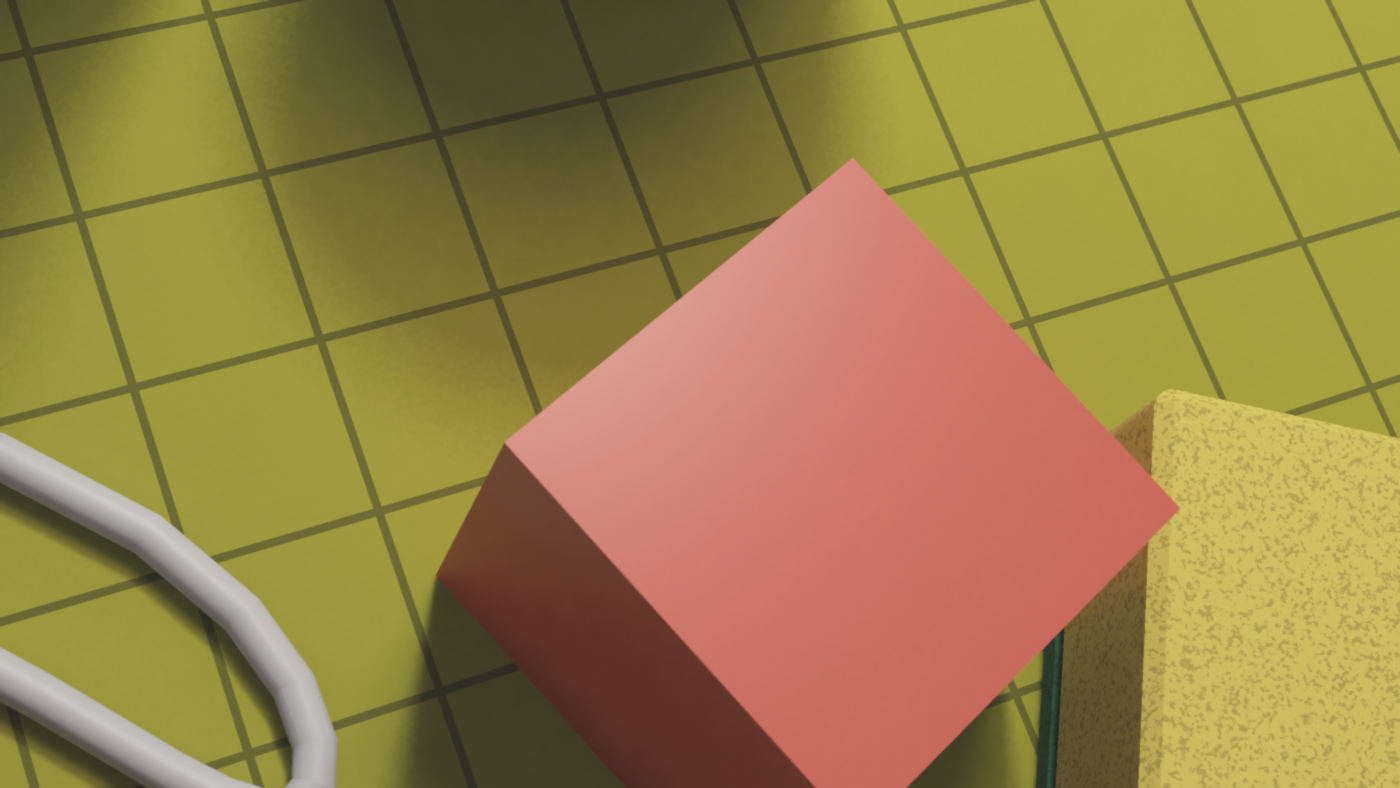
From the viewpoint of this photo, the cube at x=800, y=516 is 23 centimetres away.
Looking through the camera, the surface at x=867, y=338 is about 24 centimetres away.
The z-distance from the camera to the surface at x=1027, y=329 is 31 centimetres.
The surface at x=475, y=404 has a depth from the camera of 29 centimetres.
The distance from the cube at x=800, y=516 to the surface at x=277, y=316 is 9 centimetres.
